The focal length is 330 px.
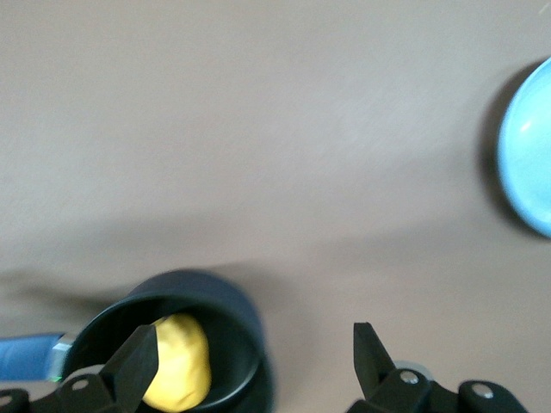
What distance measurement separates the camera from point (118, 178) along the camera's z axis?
0.32m

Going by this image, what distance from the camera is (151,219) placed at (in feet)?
1.08

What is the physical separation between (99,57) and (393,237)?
0.34m

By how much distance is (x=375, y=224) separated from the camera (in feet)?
1.14

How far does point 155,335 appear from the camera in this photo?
149 millimetres

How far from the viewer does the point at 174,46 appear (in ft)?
1.03

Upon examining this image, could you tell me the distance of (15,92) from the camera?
0.31 meters

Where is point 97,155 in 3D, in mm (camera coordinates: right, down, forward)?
(-173, -51, 319)

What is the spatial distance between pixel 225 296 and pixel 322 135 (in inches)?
7.06

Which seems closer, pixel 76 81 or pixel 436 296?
pixel 76 81

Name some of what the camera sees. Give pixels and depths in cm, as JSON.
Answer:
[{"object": "pot", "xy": [231, 351], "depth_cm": 34.1}]

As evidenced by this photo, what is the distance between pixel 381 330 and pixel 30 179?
38.6 cm

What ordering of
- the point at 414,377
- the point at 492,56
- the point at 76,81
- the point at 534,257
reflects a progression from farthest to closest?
1. the point at 534,257
2. the point at 492,56
3. the point at 76,81
4. the point at 414,377

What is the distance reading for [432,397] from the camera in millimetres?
97

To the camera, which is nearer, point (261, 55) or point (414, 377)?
point (414, 377)

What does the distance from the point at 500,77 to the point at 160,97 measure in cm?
34.4

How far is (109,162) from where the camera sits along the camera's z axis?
0.32 meters

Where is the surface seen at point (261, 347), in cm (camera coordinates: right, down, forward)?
(-1.3, 11.0, 26.2)
